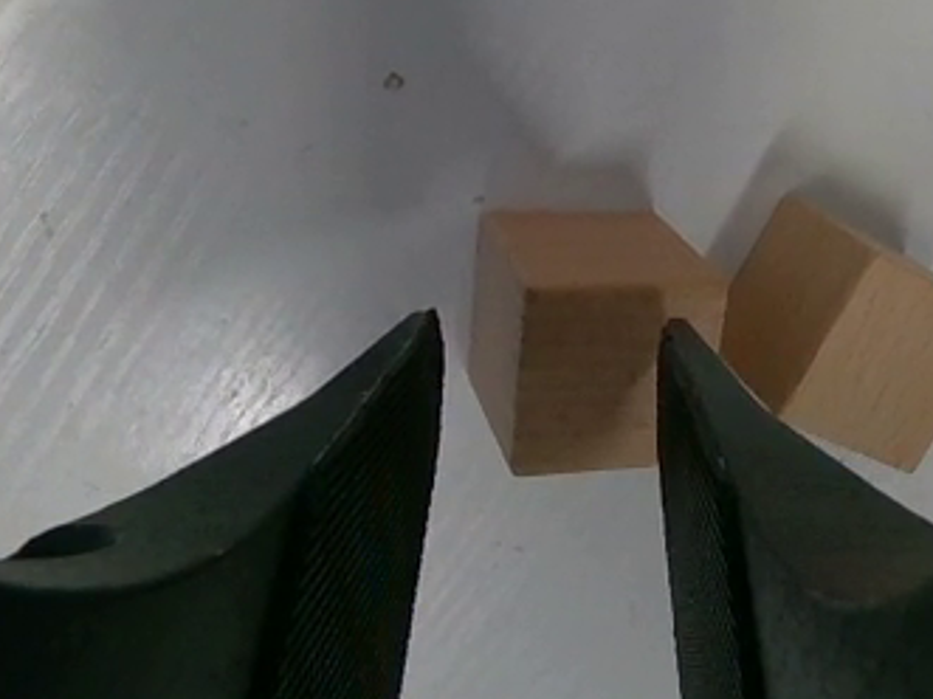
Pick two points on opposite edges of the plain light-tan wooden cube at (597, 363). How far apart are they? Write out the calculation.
True size ≈ 3.9 cm
Edge pixels: (597, 215), (597, 469)
Size in pixels = 469 - 215 = 254 px
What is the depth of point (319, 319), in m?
0.17
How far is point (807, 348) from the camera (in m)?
0.17
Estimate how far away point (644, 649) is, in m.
0.21
